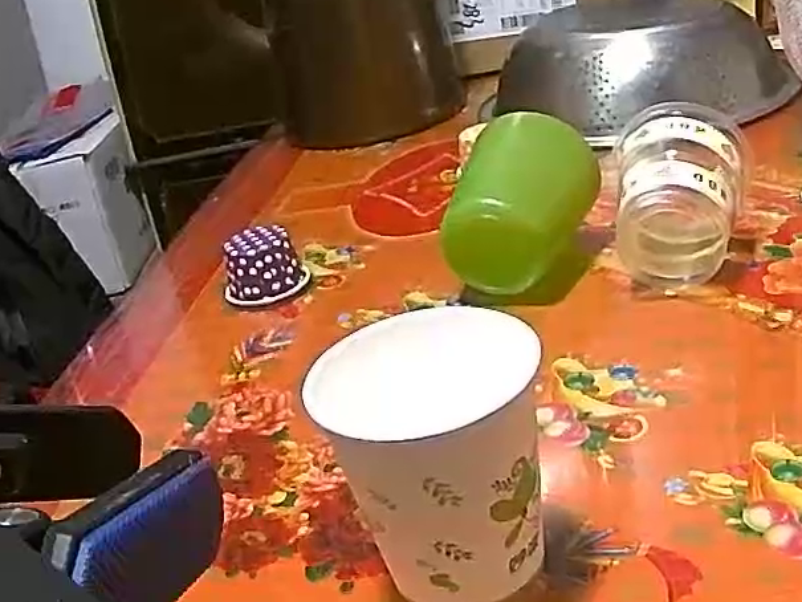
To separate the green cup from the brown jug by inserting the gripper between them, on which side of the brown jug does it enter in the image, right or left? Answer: Right
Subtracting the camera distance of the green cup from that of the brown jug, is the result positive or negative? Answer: Positive
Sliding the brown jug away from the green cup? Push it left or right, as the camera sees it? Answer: Left
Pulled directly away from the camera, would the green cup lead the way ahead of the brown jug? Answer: No
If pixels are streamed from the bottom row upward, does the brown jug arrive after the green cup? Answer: Yes
